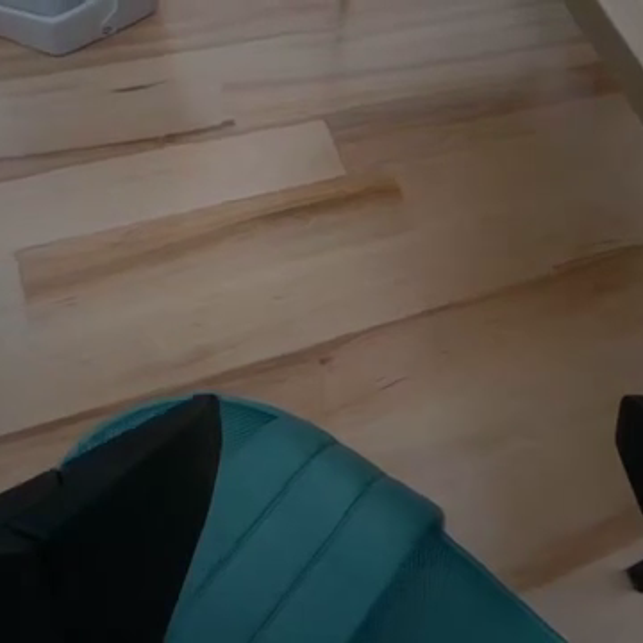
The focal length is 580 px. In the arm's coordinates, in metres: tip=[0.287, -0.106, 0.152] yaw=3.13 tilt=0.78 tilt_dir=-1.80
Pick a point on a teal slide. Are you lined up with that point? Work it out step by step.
Teal slide: pixel (331, 563)
Spot straight below the gripper: (335, 499)
Offset right in the picture ≈ -0.002 m
Offset up in the picture ≈ -0.021 m
Picture right, in the arm's axes = (cos(yaw), sin(yaw)) = (cos(3.13), sin(3.13)) = (-1.000, 0.012)
Picture up, in the arm's axes = (-sin(yaw), cos(yaw)) = (-0.012, -1.000)
Move = offset right * picture right + offset up * picture up = -0.002 * (-1.000, 0.012) + (-0.021) * (-0.012, -1.000) = (0.002, 0.021) m
Target = tip + move = (0.287, -0.106) + (0.002, 0.021) = (0.289, -0.085) m
Distance to move = sqrt(0.002^2 + 0.021^2) = 0.021 m
Lined up (within 0.02 m)? 0.021 >= 0.02, so no
